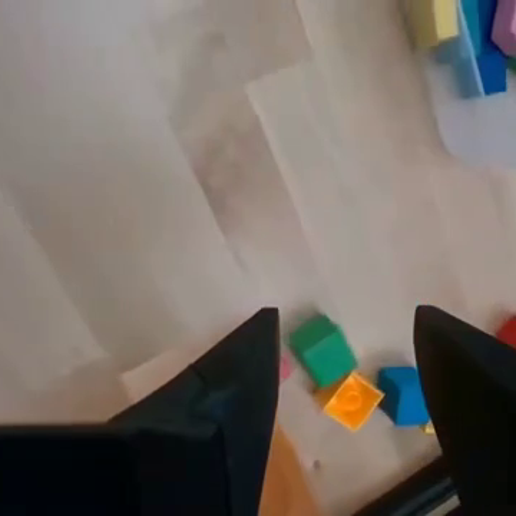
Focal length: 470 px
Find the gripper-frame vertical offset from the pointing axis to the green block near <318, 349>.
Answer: down by 9.9 centimetres
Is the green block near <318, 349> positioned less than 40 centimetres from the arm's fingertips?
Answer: yes
